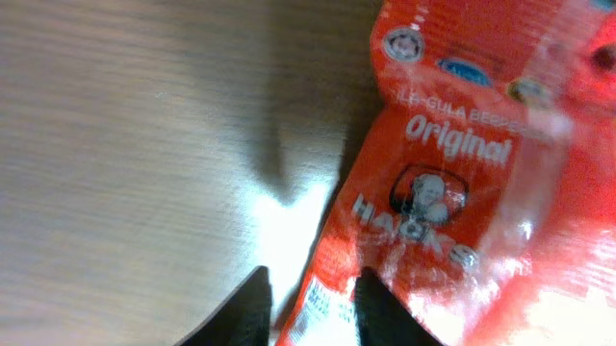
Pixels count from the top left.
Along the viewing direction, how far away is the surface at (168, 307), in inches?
5.4
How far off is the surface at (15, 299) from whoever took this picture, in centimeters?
14.4
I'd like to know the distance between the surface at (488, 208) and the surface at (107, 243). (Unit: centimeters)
13.9
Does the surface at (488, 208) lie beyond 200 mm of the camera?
No
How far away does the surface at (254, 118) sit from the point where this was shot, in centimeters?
10.3
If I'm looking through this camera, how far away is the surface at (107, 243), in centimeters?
12.7
